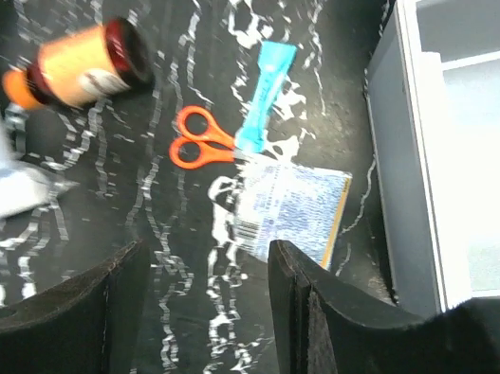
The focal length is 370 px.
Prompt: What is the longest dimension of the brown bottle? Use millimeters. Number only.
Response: 106

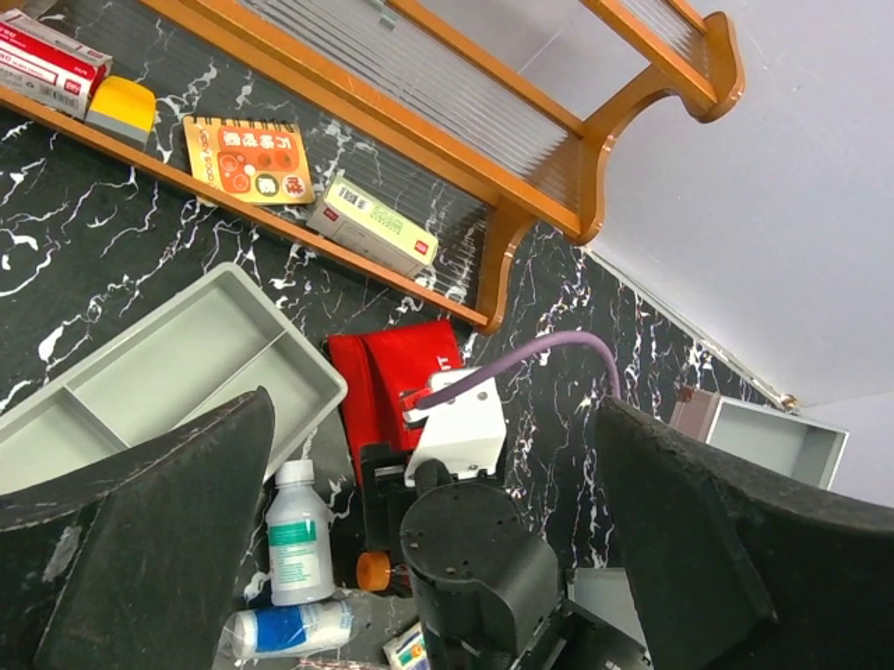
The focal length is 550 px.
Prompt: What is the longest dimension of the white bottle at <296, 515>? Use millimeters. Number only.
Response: 100

